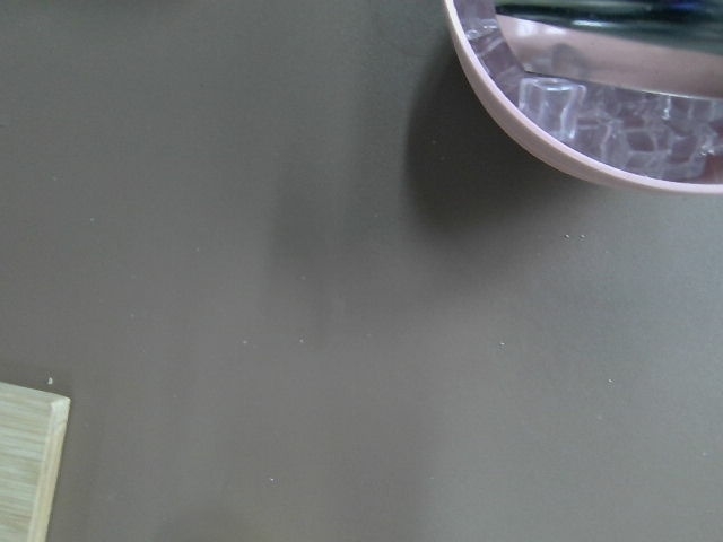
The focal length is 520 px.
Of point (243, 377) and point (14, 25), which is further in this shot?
point (14, 25)

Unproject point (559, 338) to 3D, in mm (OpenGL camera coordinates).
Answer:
(107, -38, -285)

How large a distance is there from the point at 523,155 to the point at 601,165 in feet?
0.326

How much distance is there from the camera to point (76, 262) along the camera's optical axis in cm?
31.0

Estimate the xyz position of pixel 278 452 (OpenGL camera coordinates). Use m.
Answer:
(-0.047, -0.103, -0.294)

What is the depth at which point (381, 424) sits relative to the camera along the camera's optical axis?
11.41 inches

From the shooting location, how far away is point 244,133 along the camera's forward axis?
306 mm

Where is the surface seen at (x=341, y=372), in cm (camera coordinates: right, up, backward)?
(-1.2, -5.8, -29.3)

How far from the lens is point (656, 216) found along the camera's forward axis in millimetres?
284

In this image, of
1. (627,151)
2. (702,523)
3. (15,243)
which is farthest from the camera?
(15,243)

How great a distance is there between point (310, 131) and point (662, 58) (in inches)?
7.00

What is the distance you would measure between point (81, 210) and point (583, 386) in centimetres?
30.5

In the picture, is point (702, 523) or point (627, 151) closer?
point (627, 151)

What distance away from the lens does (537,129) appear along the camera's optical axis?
7.70 inches

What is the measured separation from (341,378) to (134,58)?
0.228m

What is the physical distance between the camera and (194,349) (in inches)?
11.85

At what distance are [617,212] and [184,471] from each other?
11.10 inches

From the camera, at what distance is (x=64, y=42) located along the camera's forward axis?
318 millimetres

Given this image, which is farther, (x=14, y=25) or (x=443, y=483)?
(x=14, y=25)

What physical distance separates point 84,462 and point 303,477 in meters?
0.129

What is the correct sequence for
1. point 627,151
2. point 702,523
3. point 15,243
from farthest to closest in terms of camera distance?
point 15,243, point 702,523, point 627,151

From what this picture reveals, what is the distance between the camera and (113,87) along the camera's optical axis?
0.314m

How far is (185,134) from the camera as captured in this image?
309 millimetres
